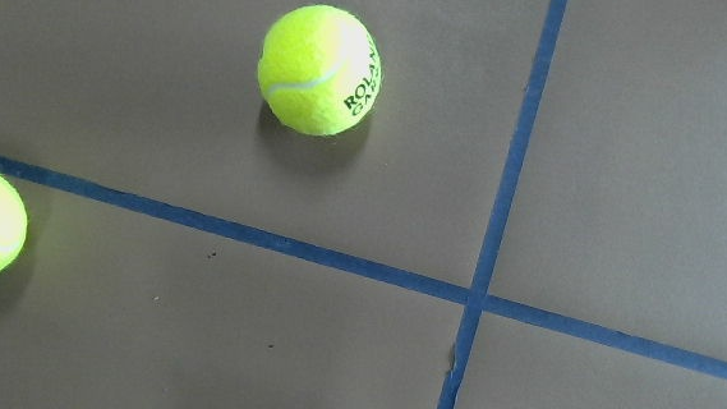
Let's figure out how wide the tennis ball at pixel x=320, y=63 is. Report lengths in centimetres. 6.4
